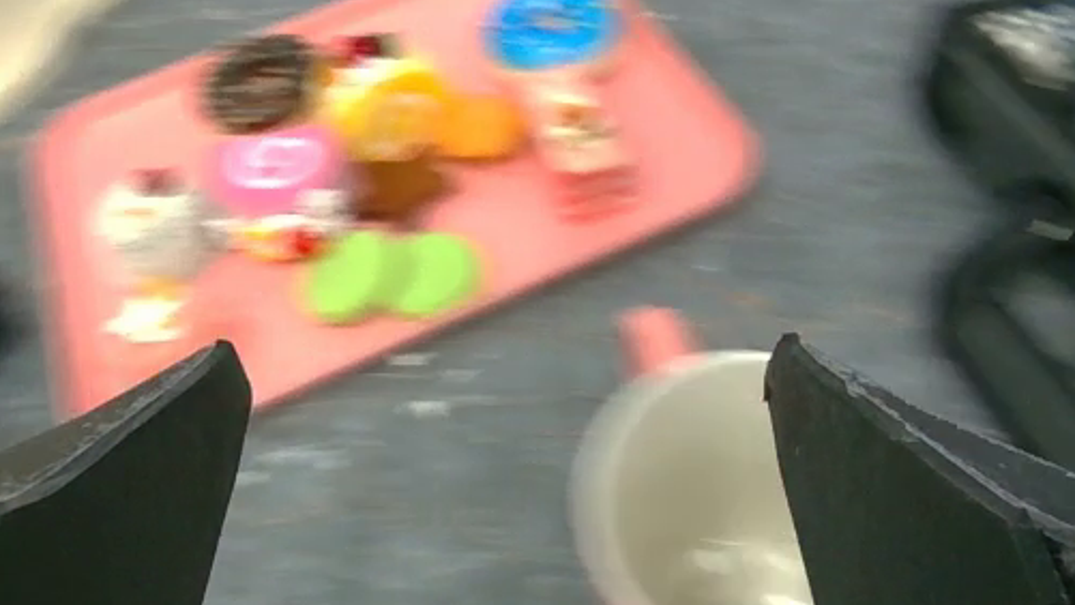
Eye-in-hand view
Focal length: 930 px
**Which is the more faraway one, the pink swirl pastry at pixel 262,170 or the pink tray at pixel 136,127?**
The pink tray is further away.

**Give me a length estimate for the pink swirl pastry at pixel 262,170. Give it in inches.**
2.4 inches.

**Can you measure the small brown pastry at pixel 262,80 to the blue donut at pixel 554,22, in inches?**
roughly 5.6 inches

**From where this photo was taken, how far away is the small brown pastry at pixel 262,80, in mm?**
Looks like 444 millimetres.

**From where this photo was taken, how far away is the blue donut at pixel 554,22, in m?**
0.445 metres.

